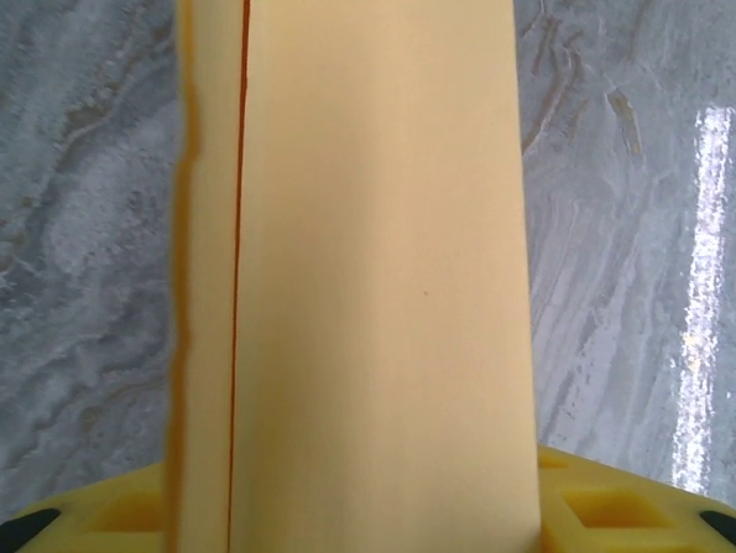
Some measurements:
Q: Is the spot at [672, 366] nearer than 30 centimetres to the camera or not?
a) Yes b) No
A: a
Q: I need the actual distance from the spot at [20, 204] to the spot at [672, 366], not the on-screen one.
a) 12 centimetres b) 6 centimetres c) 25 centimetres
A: c
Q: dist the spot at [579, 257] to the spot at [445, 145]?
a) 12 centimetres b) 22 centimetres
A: a
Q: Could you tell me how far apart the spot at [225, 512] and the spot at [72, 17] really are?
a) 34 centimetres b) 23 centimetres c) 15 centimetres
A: b
